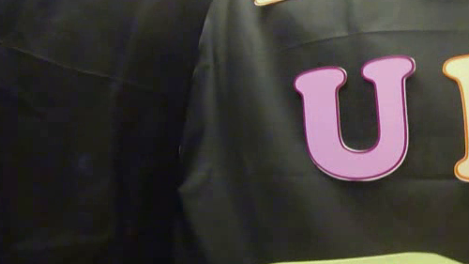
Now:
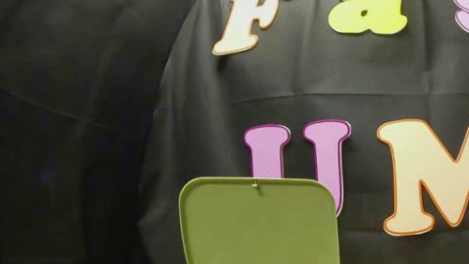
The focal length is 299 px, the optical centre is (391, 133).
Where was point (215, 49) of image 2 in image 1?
[257, 0]
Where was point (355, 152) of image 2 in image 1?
[420, 91]
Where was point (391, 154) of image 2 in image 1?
[460, 91]
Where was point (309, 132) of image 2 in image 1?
[368, 70]
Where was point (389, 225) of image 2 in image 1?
[461, 170]
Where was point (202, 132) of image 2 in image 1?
[248, 84]
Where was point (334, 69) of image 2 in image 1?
[390, 7]
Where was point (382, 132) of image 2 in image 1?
[448, 67]
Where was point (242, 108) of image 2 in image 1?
[291, 54]
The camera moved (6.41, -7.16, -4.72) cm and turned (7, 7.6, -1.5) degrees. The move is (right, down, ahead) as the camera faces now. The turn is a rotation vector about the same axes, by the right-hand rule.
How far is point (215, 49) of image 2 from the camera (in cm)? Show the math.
In image 1: (257, 0)
Lens distortion: too large to triangulate
Depth ≈ 78.9 cm
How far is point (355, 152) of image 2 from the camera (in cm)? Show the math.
In image 1: (420, 91)
Lens distortion: too large to triangulate
Depth ≈ 68.5 cm
